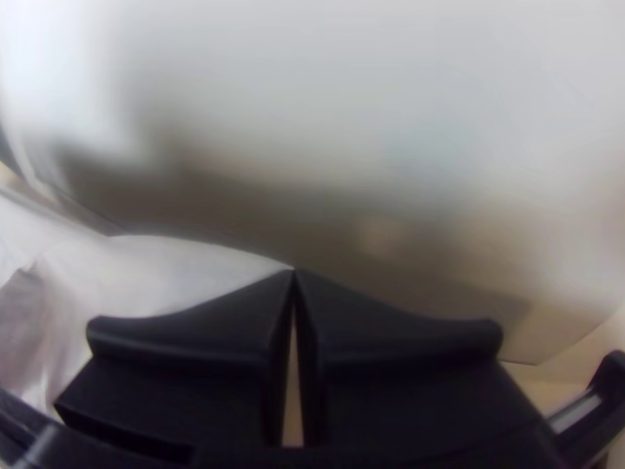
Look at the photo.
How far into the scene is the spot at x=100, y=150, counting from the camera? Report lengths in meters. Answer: Looks like 0.506 meters.
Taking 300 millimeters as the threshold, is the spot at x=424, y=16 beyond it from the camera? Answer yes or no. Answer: No
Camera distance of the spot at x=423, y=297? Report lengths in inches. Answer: The camera is 18.7 inches from the spot at x=423, y=297.
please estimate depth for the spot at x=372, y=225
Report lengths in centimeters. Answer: 39.8 centimeters or so.
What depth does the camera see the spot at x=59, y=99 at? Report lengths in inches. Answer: Around 17.4 inches.
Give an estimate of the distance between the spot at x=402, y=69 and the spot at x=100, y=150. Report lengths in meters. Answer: The distance is about 0.607 meters.
